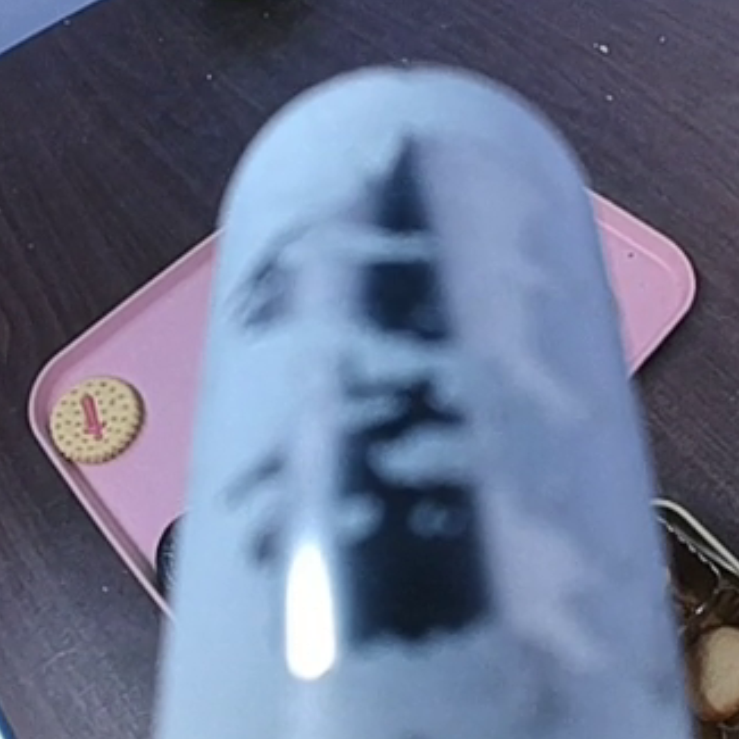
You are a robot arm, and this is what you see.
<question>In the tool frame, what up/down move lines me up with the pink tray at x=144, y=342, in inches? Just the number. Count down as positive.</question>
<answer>4.1</answer>
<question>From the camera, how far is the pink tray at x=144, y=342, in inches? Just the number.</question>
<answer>15.5</answer>
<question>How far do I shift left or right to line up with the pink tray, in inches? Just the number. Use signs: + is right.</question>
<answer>-5.5</answer>
